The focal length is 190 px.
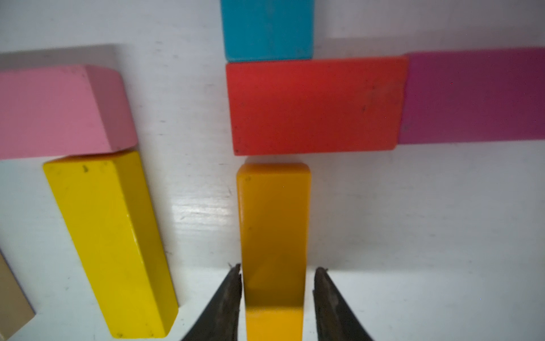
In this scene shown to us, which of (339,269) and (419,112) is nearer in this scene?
(419,112)

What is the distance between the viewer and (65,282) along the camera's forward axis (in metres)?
0.11

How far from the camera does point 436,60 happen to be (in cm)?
6.1

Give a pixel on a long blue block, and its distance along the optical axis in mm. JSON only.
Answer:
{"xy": [267, 29], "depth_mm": 59}

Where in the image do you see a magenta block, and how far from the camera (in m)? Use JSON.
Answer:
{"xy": [475, 94], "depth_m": 0.064}

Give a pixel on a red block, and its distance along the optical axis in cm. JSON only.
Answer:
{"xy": [315, 106], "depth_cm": 6.5}

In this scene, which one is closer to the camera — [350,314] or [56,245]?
[350,314]

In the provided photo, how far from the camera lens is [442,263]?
0.332ft

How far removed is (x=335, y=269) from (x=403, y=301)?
4.6cm

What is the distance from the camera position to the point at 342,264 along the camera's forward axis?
0.333 feet

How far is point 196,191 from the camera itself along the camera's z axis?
90 millimetres

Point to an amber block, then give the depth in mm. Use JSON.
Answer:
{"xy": [274, 224], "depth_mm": 78}

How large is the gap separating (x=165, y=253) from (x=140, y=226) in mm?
24

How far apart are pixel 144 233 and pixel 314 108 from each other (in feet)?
0.29

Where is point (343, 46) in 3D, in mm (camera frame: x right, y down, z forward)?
(27, -44, 73)

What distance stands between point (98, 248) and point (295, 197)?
8.7 centimetres

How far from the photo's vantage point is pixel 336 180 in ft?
0.29

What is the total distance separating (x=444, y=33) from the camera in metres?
0.07

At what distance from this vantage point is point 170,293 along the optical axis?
0.10 metres

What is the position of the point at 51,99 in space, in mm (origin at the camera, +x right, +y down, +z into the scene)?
(-75, -23, 65)
